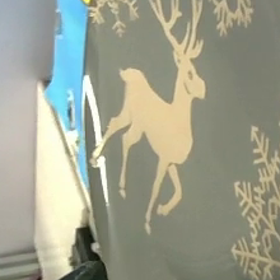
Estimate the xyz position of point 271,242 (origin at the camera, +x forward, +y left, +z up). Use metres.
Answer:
(0.149, -0.040, -0.031)

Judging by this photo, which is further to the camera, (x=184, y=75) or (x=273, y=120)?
(x=184, y=75)

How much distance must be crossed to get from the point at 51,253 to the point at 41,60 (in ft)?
0.735

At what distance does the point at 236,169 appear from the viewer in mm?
172

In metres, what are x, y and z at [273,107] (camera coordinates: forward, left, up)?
(0.143, -0.038, 0.009)

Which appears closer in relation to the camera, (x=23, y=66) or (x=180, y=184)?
(x=180, y=184)

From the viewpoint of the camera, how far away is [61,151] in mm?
486

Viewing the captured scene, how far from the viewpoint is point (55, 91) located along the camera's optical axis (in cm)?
48.9

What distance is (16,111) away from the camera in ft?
1.895

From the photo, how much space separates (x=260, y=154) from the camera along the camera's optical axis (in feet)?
0.505

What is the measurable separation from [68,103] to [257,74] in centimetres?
31.0

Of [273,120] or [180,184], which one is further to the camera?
[180,184]

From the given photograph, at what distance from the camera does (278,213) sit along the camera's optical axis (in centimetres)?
14.4

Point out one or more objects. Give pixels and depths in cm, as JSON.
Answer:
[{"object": "plate", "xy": [187, 151], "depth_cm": 21.0}]

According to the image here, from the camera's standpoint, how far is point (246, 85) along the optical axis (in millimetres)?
159

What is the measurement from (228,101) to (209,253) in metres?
0.063

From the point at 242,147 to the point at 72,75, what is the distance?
0.889 feet

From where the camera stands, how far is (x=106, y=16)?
0.266 meters
